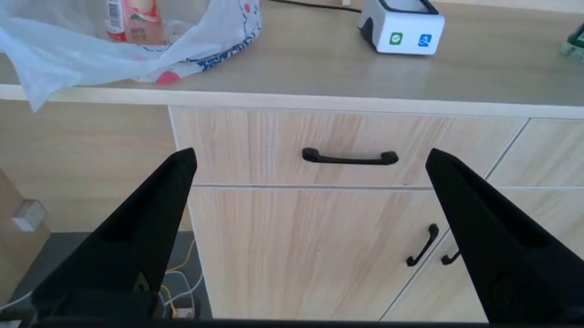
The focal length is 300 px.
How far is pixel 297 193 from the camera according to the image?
0.41 meters

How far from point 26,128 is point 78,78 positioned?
777 mm

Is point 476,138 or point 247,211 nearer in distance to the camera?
point 476,138

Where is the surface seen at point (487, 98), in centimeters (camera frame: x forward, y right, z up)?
(34.1, 22.2, 8.1)

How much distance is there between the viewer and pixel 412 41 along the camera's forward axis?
0.40 m

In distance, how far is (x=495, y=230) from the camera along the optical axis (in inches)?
3.50

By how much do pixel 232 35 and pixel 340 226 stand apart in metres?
0.31

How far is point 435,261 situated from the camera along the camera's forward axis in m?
0.56

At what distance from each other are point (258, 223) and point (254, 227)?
0.040 ft

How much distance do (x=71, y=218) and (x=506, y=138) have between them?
4.261 ft

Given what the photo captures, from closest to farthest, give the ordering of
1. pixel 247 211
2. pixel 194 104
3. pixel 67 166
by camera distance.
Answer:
pixel 194 104
pixel 247 211
pixel 67 166

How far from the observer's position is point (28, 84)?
0.831ft

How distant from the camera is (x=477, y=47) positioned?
18.37 inches

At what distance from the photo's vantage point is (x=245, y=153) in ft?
1.17

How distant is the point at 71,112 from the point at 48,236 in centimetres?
60.7

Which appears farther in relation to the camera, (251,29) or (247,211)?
(247,211)

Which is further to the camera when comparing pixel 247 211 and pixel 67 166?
pixel 67 166

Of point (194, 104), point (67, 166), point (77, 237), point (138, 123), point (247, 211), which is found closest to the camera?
point (194, 104)

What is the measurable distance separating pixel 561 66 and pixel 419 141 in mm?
288

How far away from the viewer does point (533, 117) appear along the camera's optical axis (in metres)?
0.35

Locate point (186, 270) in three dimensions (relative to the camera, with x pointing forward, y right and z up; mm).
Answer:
(1046, -379, -357)

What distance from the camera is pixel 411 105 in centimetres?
32.5

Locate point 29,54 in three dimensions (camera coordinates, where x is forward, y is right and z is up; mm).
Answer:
(243, -219, 95)
